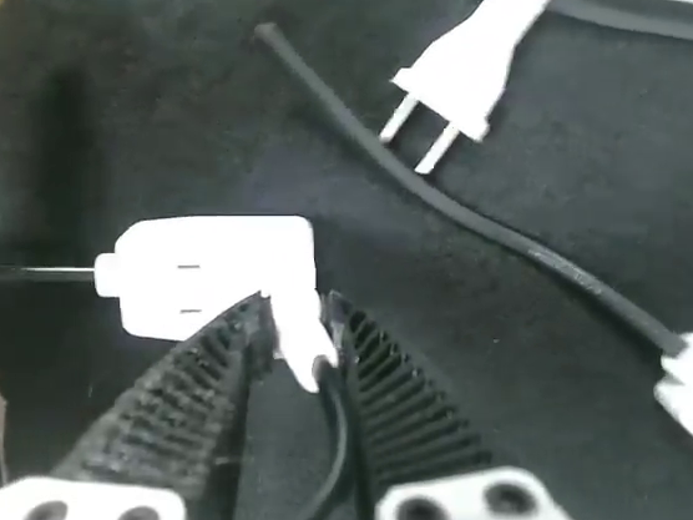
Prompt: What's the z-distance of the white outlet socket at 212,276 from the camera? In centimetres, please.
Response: 15.1 centimetres

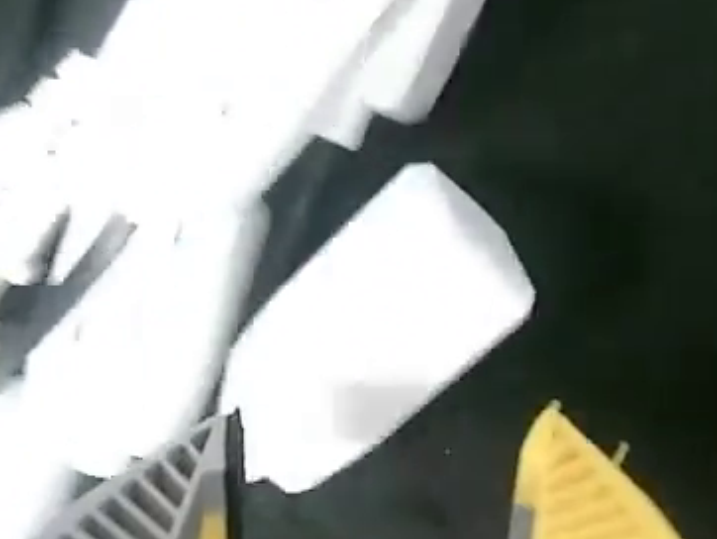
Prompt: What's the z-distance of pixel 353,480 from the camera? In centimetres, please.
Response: 16.0 centimetres

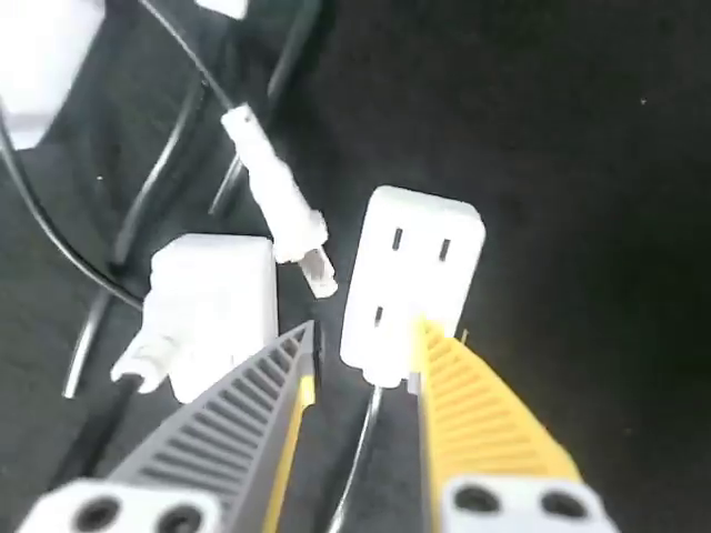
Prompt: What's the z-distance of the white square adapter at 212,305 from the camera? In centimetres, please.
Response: 13.2 centimetres

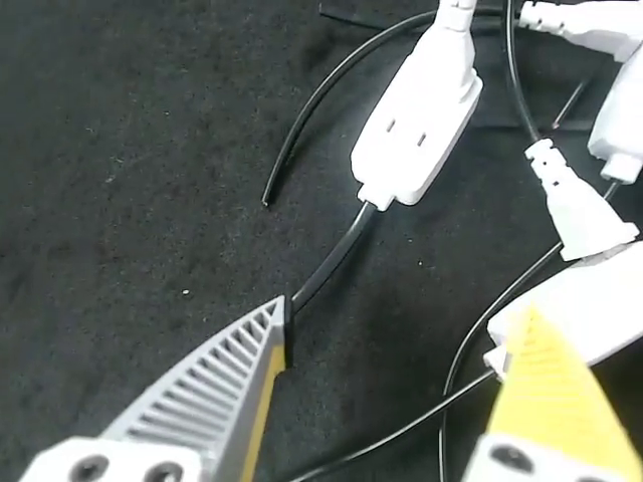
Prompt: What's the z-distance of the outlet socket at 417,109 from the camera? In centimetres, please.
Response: 15.9 centimetres

